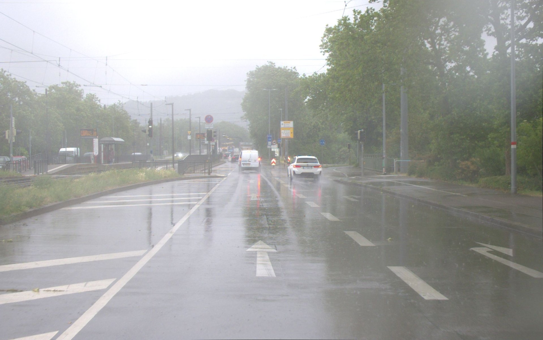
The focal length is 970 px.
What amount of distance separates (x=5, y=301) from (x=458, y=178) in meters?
37.2

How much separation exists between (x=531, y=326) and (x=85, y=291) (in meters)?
4.78

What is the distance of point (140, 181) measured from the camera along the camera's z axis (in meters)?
40.7

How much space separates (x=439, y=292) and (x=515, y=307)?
1.21 m

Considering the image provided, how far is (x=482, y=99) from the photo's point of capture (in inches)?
1841

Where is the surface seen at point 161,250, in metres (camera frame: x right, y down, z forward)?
(-1.68, 1.29, 15.03)

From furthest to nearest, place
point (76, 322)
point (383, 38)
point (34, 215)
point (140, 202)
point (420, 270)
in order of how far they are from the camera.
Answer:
point (383, 38) → point (140, 202) → point (34, 215) → point (420, 270) → point (76, 322)

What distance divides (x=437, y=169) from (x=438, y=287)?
3993cm

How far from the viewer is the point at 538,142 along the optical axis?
111ft

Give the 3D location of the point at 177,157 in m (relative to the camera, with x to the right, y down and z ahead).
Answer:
(-5.66, -0.55, 59.59)

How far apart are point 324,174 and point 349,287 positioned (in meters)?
43.5

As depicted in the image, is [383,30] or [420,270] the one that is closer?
[420,270]

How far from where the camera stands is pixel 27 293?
10462 mm

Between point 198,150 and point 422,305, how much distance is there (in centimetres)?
6988

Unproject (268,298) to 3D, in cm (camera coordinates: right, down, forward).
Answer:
(-1, 140, 1036)

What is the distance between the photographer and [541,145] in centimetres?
3370

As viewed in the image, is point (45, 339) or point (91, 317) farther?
point (91, 317)

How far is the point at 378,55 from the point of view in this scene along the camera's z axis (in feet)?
149

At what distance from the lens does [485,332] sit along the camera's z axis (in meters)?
8.46

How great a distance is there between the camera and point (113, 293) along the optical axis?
1030 centimetres

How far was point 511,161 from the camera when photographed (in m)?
39.8

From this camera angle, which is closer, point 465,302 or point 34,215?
point 465,302

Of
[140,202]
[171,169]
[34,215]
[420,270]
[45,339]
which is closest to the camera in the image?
[45,339]
